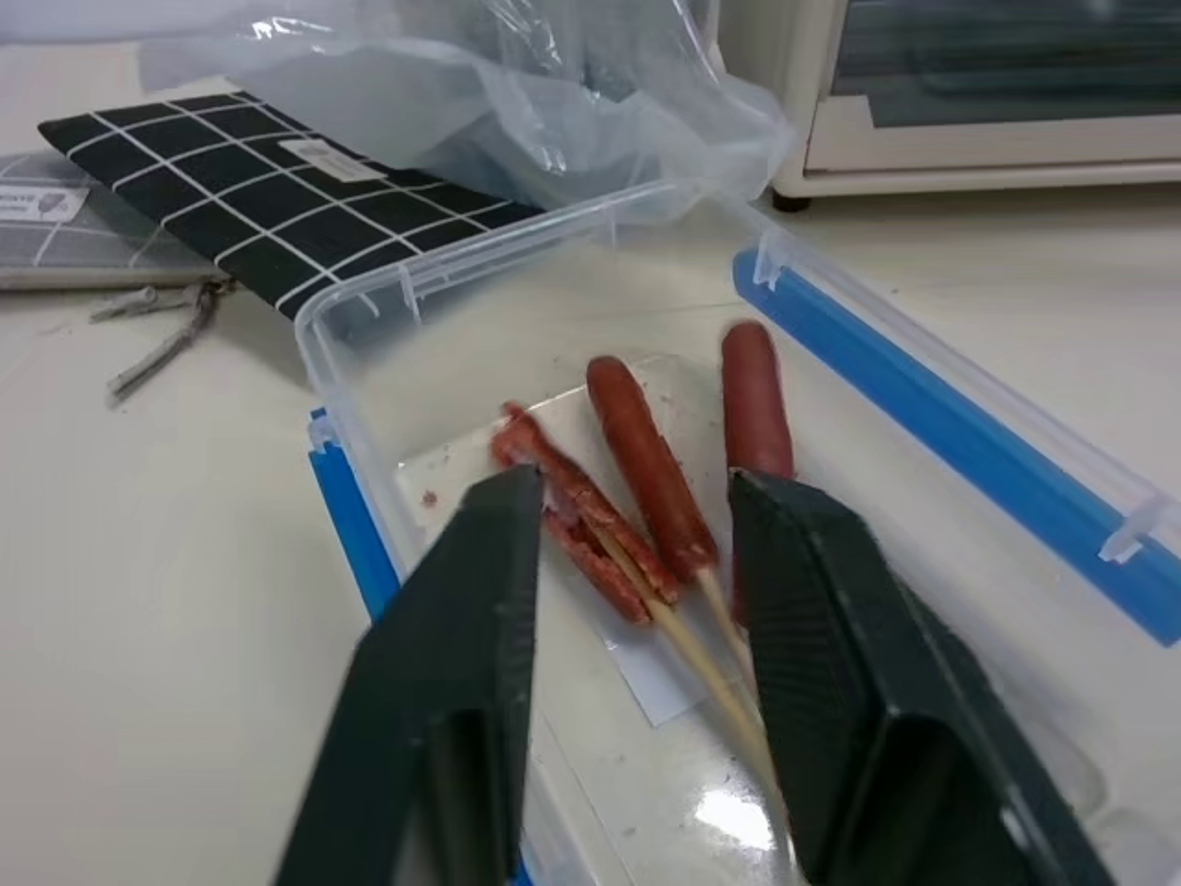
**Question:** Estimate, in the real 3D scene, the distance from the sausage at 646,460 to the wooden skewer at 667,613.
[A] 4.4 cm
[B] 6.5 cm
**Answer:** [A] 4.4 cm

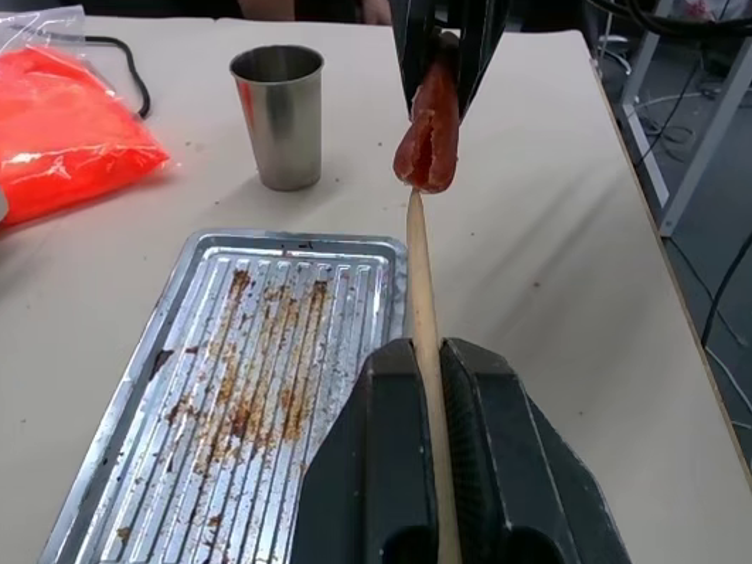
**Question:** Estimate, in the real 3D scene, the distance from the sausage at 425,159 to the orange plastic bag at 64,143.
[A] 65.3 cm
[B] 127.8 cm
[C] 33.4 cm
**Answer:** [C] 33.4 cm

